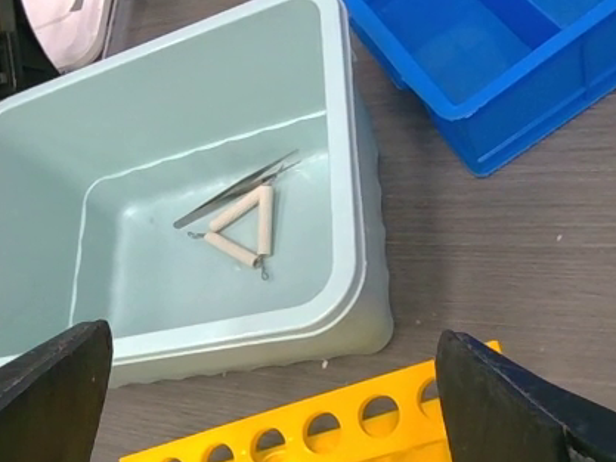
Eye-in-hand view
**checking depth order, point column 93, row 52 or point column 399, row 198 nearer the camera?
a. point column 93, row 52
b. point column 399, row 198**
b. point column 399, row 198

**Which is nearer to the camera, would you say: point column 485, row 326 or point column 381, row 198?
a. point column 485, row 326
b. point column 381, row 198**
a. point column 485, row 326

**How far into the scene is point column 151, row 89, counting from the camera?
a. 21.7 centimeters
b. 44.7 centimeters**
b. 44.7 centimeters

